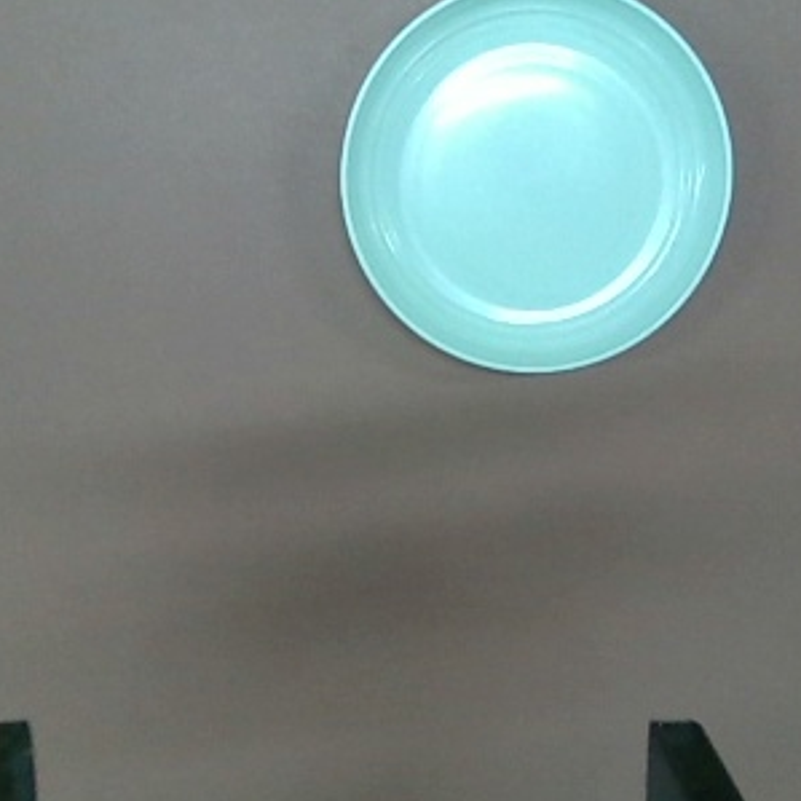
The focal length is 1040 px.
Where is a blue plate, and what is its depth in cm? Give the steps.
Location: (537, 151)
Opposite edges: (341, 174), (732, 174)
Apparent size = 732 − 341 = 391 px
True size ≈ 19.6 cm
Depth = focal length × true size / apparent size = 1040 × 19.6 / 391 = 52.1 cm
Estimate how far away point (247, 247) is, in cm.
55.0
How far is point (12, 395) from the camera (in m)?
0.562
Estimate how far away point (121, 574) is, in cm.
57.9
